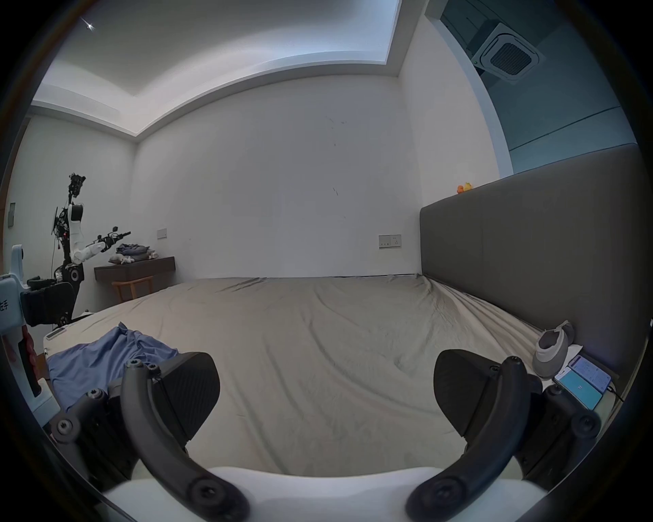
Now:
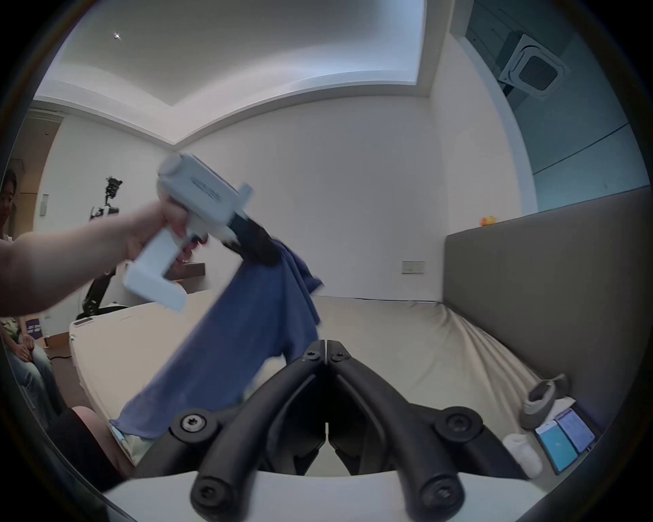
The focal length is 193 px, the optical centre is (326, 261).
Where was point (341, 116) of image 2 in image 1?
[310, 95]
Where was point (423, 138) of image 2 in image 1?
[393, 116]
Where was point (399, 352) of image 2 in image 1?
[393, 321]
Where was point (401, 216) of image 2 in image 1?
[374, 191]
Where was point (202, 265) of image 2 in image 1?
[172, 259]
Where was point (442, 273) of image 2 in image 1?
[419, 245]
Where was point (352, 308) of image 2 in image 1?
[333, 286]
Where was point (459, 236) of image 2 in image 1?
[434, 206]
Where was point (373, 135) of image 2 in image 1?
[342, 112]
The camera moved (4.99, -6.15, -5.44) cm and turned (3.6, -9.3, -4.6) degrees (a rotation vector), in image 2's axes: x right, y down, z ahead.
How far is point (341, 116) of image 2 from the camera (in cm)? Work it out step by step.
In image 1: (310, 95)
Lens distortion: too large to triangulate
Depth: about 144.1 cm
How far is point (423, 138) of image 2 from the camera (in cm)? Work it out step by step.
In image 1: (393, 116)
Lens distortion: too large to triangulate
Depth: about 129.2 cm
